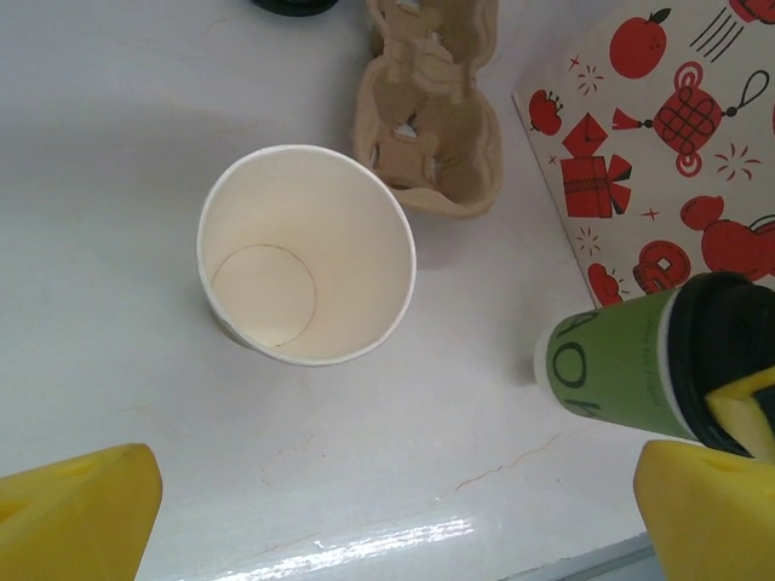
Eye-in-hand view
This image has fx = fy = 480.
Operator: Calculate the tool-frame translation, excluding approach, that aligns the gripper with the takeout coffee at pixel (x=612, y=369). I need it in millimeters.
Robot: right: 116 millimeters; down: 75 millimeters
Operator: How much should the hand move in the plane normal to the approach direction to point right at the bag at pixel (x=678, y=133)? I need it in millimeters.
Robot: right: 175 millimeters; up: 33 millimeters
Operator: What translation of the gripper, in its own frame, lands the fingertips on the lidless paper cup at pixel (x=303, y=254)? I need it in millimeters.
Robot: left: 53 millimeters; down: 32 millimeters; forward: 194 millimeters
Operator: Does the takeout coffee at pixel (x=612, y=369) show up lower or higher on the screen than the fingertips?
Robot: higher
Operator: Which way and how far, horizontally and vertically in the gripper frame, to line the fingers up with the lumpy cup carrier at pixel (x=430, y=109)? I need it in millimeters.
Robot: right: 26 millimeters; up: 42 millimeters
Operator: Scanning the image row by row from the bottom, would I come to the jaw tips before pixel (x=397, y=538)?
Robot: no
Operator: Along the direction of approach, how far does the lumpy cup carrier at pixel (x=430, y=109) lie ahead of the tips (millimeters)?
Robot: approximately 280 millimeters
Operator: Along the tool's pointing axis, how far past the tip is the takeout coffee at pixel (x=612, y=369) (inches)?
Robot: approximately 5.5 inches
